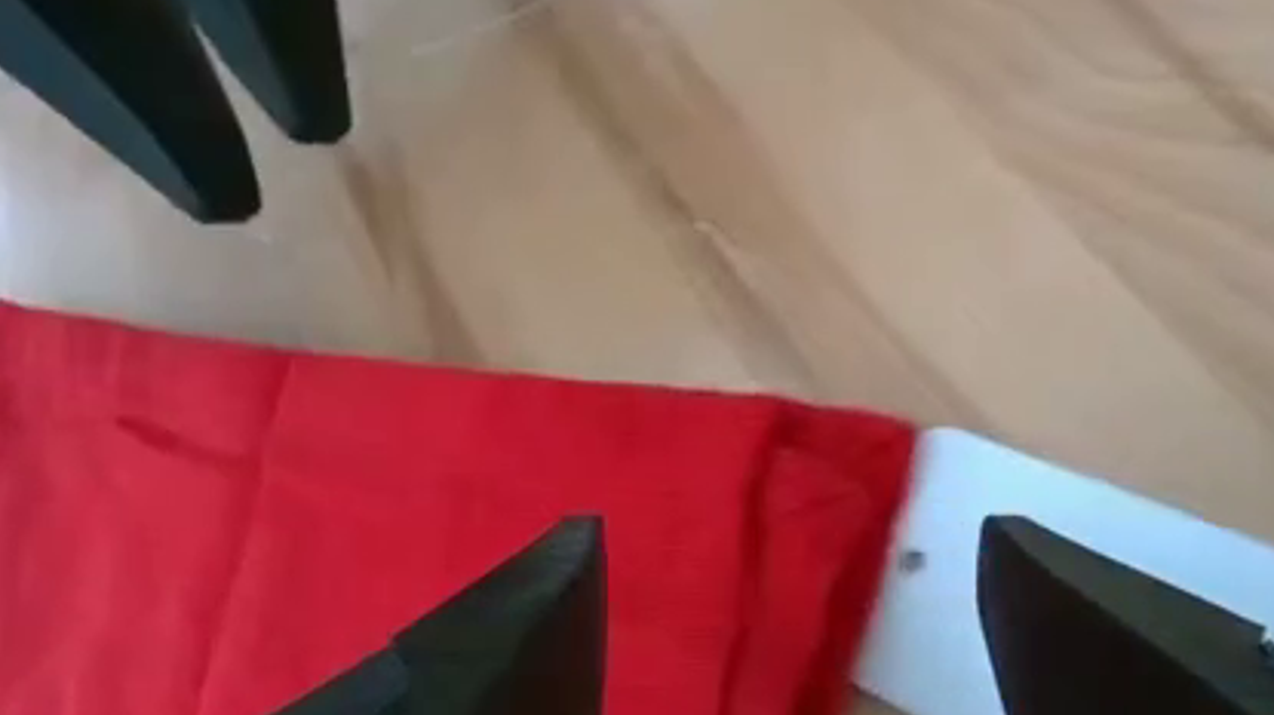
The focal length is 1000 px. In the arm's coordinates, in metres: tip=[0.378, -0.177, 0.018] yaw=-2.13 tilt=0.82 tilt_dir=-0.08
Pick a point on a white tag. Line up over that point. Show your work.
White tag: pixel (953, 624)
Spot straight below the gripper: (871, 604)
Gap right in the picture ≈ 0.011 m
Gap up in the picture ≈ -0.004 m
Picture right, in the arm's axes = (cos(yaw), sin(yaw)) = (cos(-2.13), sin(-2.13)) = (-0.531, -0.848)
Picture up, in the arm's axes = (-sin(yaw), cos(yaw)) = (0.848, -0.531)
Move = gap right · picture right + gap up · picture up = 0.011 · (-0.531, -0.848) + (-0.004) · (0.848, -0.531) = (-0.009, -0.007) m
New position = tip + move = (0.378, -0.177) + (-0.009, -0.007) = (0.369, -0.184) m
Distance to move = √((-0.009)² + (-0.007)²) = 0.011 m
Already lined up (within 0.02 m)? 0.011 < 0.02, so yes
